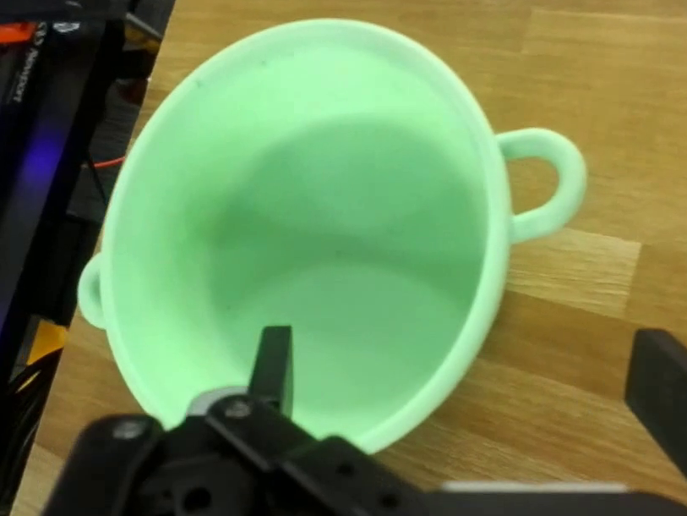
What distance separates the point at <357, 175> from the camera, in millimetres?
249

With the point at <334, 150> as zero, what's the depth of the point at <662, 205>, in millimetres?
-44

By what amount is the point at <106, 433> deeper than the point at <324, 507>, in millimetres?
20

